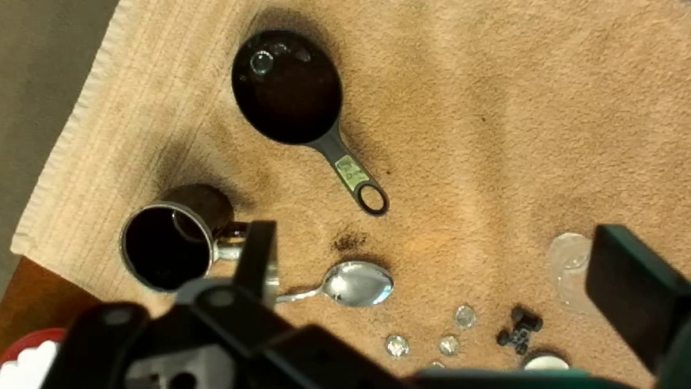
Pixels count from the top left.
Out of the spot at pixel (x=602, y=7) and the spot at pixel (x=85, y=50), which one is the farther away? The spot at pixel (x=85, y=50)
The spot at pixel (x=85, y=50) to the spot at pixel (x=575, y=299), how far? About 46.9 in
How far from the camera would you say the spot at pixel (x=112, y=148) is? About 20.0 in
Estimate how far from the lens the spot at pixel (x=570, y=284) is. About 19.9 in
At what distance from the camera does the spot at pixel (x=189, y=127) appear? About 19.5 in
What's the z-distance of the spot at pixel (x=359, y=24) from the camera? About 18.2 in
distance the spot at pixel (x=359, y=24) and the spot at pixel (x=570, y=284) About 11.1 in
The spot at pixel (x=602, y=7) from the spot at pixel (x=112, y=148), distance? About 16.5 in
